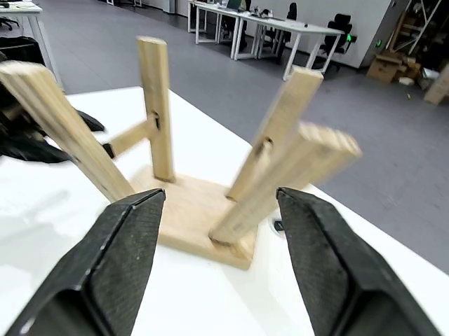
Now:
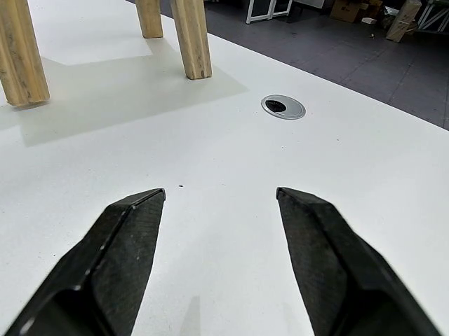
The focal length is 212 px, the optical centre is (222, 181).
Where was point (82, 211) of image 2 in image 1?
hidden
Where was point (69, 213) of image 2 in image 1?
hidden
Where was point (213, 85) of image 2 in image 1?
hidden
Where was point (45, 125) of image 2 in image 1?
hidden
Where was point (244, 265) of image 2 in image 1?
out of view
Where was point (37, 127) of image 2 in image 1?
hidden
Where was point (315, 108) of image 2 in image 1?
hidden
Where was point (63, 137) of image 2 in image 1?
hidden
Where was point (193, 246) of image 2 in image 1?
out of view
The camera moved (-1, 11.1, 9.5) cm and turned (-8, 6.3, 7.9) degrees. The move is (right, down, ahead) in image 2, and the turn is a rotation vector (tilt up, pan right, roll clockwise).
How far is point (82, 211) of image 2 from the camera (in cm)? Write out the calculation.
Same point in image 1: hidden, so can't triangulate
Depth ≈ 17.5 cm
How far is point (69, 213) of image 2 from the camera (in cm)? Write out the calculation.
Same point in image 1: hidden, so can't triangulate
Depth ≈ 17.3 cm
